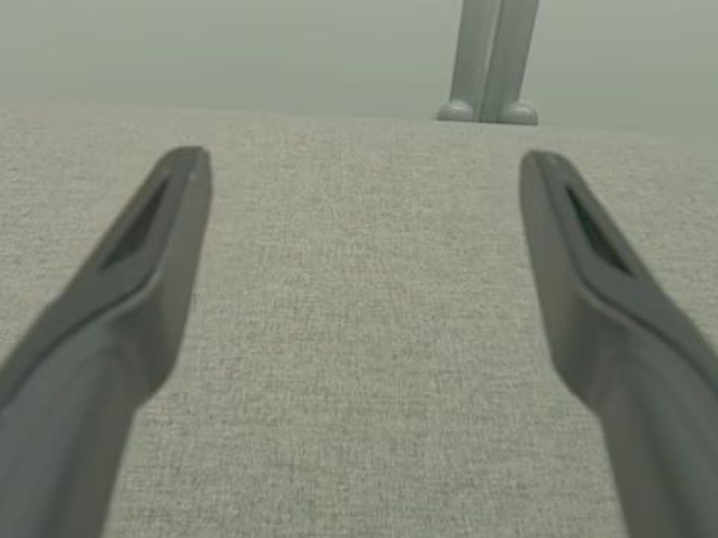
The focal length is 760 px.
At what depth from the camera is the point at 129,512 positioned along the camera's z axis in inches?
9.28

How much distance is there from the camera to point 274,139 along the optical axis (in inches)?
16.76

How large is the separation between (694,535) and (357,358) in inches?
8.78

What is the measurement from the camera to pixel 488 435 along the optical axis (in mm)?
266

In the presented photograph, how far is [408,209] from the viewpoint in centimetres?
36.6

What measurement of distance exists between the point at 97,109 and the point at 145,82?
1.064ft

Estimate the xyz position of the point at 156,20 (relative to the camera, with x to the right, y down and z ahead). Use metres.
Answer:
(-0.202, -0.246, 0.712)

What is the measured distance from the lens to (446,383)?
28.2 cm

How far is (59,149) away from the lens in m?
0.400

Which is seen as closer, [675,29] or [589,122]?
[675,29]

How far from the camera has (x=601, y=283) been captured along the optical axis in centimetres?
8.5

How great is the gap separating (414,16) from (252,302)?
0.504 m

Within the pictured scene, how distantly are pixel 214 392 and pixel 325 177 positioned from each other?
6.01 inches

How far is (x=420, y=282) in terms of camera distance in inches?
12.74

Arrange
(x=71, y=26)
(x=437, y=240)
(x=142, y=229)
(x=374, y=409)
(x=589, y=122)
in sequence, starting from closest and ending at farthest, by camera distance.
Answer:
1. (x=142, y=229)
2. (x=374, y=409)
3. (x=437, y=240)
4. (x=71, y=26)
5. (x=589, y=122)

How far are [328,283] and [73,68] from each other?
54.7 centimetres

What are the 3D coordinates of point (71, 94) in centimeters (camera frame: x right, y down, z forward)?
(-29.9, -18.1, 75.5)

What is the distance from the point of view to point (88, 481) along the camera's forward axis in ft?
0.233

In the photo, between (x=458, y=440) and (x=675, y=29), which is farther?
(x=675, y=29)

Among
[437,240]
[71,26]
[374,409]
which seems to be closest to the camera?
[374,409]

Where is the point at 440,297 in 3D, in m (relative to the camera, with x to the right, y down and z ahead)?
(0.034, 0.011, 0.317)

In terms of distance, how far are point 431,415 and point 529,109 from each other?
58.9 cm
